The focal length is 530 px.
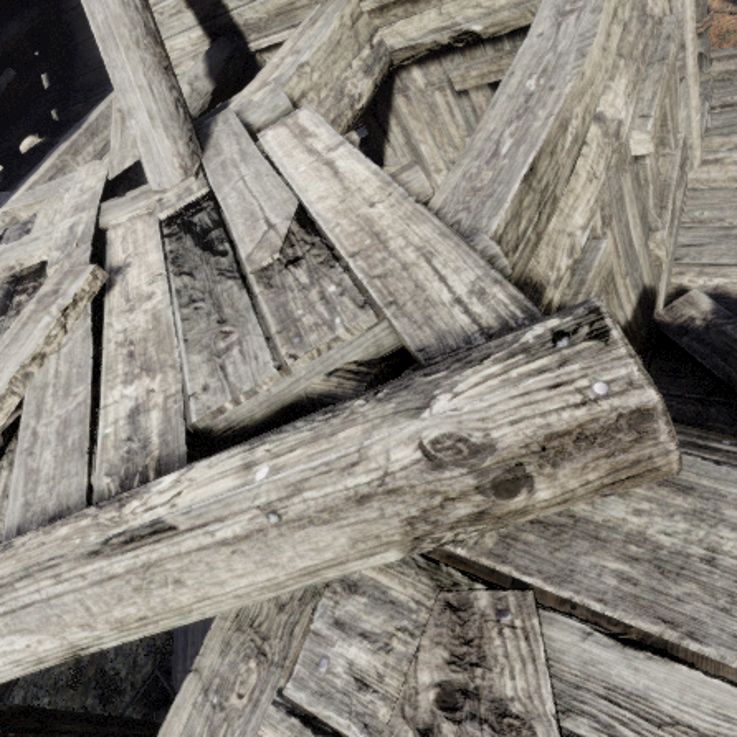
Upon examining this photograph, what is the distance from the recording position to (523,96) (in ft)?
9.26

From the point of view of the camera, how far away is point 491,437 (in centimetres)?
117

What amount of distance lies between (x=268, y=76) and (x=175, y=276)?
2.86 m

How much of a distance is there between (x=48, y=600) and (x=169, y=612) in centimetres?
37

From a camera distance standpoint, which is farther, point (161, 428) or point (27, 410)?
point (27, 410)

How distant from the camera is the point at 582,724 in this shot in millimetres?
1218

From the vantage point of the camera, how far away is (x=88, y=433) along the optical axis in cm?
202

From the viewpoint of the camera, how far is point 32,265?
12.5 feet

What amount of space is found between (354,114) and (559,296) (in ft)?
11.0

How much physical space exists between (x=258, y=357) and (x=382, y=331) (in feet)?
1.56

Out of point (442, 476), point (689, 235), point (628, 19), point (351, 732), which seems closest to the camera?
point (442, 476)

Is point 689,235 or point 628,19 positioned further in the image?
point 689,235

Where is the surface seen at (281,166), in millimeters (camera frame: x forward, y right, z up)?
(2830, -475, 1093)

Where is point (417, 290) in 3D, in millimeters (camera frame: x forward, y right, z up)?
(1846, 164, 273)

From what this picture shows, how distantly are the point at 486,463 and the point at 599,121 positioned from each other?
2.76 metres

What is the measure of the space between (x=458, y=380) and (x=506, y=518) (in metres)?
0.34

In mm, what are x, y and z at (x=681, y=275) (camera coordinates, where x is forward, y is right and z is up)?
(5358, 3063, 921)

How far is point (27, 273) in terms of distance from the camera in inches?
147

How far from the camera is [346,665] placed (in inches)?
54.1

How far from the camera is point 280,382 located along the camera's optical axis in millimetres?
1927

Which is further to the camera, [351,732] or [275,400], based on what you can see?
[275,400]

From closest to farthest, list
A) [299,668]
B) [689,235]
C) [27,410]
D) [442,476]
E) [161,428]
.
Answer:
1. [442,476]
2. [299,668]
3. [161,428]
4. [27,410]
5. [689,235]

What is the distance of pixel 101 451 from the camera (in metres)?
1.93
